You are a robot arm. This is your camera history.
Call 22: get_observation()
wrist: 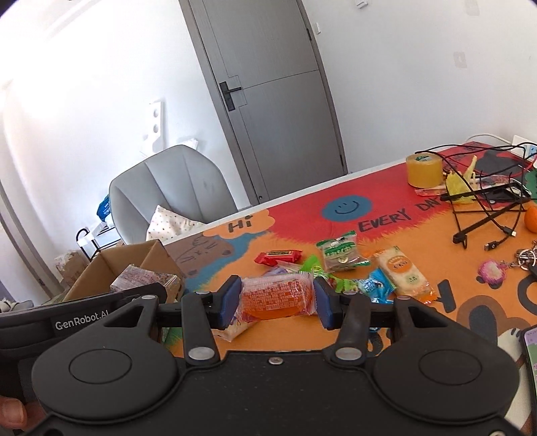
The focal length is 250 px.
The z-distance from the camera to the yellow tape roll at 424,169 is forty centimetres.
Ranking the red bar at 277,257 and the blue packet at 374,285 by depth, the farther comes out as the red bar.
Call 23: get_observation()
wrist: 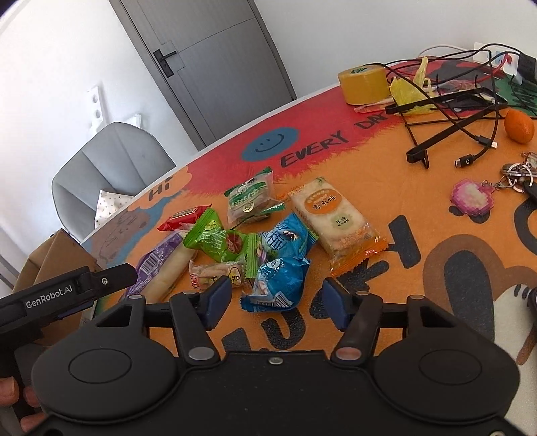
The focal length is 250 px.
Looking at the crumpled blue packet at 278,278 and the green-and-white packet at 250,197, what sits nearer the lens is the crumpled blue packet.
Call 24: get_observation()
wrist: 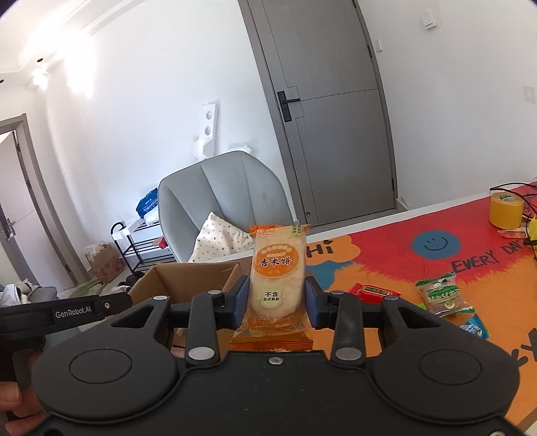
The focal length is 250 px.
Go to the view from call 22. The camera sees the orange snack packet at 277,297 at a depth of thirteen centimetres.
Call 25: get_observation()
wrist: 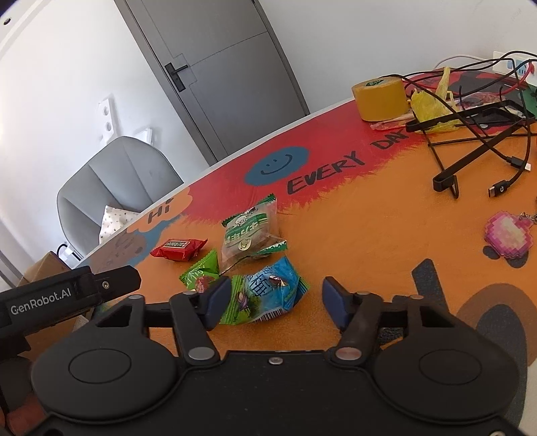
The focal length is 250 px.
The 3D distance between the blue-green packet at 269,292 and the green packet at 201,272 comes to eight centimetres.
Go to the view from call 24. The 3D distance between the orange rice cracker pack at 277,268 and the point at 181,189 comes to seventy-seven centimetres.
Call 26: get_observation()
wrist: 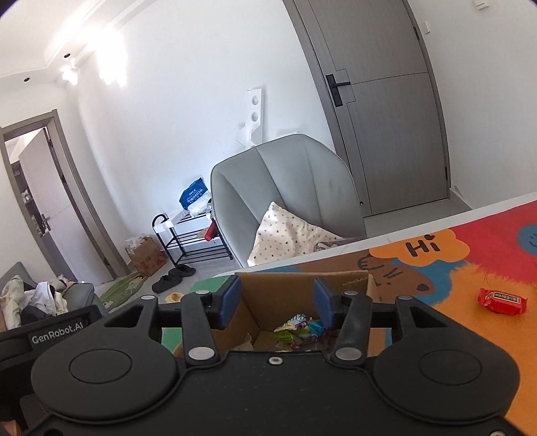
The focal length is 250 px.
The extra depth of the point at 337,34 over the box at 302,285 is one hundred three centimetres.
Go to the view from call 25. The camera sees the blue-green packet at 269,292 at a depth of thirteen centimetres.
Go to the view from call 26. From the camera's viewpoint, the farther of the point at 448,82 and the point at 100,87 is the point at 100,87.
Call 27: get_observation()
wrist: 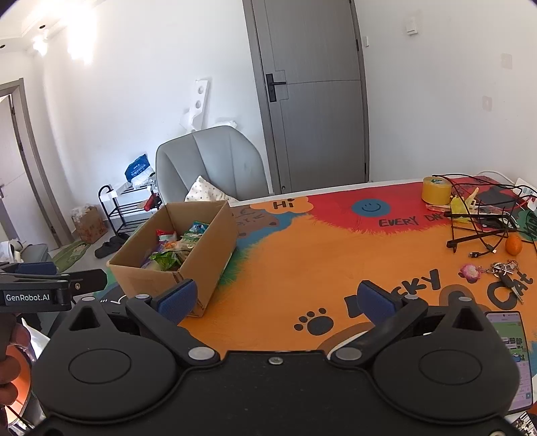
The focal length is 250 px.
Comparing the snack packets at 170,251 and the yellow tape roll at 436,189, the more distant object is the yellow tape roll.
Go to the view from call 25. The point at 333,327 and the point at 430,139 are twenty-two centimetres apart.
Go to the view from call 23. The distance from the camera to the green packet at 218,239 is twenty-one centimetres.
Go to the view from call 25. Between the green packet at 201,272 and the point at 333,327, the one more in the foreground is the point at 333,327.
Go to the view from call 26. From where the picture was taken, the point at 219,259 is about two hundred two centimetres away.
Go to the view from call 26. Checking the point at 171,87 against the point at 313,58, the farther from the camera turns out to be the point at 171,87.
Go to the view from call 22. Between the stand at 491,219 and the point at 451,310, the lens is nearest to the point at 451,310.
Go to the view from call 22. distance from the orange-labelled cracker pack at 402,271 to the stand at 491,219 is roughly nineteen centimetres
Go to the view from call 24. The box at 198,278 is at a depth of thirty-two centimetres.
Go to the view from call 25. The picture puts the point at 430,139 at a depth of twenty-three centimetres.
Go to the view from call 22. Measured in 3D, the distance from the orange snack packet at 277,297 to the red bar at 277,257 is twenty-three centimetres.
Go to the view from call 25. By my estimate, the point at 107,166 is seventy-three centimetres from the camera.
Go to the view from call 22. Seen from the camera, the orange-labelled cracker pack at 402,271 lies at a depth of twenty-five centimetres.
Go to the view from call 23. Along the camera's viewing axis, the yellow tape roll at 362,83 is thirty-one centimetres out.
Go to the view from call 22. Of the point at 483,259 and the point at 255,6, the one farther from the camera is the point at 255,6.
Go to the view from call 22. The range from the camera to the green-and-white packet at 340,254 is thirty-one centimetres.
